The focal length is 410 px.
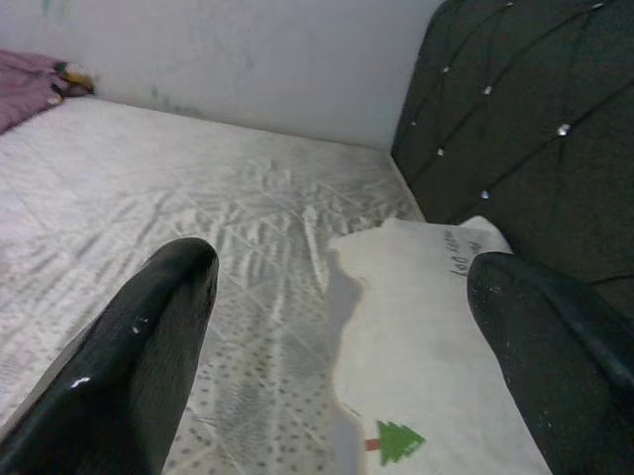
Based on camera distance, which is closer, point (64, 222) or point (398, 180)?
point (64, 222)

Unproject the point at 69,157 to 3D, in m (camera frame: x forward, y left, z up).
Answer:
(0.949, 0.597, 0.190)

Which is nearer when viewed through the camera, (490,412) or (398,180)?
(490,412)

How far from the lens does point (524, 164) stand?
2.252ft

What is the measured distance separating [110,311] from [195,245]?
0.095 ft

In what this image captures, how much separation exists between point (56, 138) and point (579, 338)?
1.22 m

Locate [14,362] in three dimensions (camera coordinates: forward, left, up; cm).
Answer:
(49.1, 37.6, -15.2)

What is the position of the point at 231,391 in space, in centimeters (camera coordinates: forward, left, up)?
(52.2, 11.8, -19.9)

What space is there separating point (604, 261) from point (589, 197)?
9.4cm

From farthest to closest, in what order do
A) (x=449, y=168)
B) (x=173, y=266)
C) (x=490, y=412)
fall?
(x=449, y=168), (x=490, y=412), (x=173, y=266)

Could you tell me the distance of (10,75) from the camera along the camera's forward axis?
1.19 m

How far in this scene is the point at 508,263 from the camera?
9.0cm

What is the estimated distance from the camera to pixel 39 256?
2.144 feet

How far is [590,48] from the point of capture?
586 millimetres

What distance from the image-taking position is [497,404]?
393 mm

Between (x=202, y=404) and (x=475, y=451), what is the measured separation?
319 mm

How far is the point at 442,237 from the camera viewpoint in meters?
0.66

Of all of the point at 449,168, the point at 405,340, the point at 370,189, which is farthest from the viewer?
the point at 370,189

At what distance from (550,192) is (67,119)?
3.984 ft

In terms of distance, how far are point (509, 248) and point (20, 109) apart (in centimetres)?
125.0

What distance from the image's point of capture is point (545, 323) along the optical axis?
7.3cm

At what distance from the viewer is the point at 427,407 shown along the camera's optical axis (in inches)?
15.31
